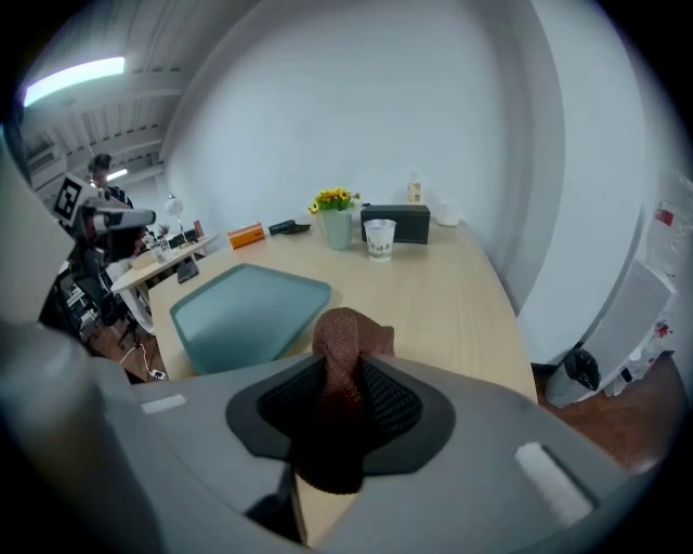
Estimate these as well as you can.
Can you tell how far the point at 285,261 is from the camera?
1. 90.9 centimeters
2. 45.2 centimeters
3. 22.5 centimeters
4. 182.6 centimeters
2. 45.2 centimeters

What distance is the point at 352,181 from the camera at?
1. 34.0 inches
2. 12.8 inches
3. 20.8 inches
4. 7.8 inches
1. 34.0 inches

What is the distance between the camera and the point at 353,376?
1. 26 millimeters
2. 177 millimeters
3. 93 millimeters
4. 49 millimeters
3. 93 millimeters

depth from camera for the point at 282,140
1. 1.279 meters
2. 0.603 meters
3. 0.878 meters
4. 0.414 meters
3. 0.878 meters

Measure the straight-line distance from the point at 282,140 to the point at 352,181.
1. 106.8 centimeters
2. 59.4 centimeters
2. 59.4 centimeters

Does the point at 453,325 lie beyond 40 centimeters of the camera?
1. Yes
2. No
2. No

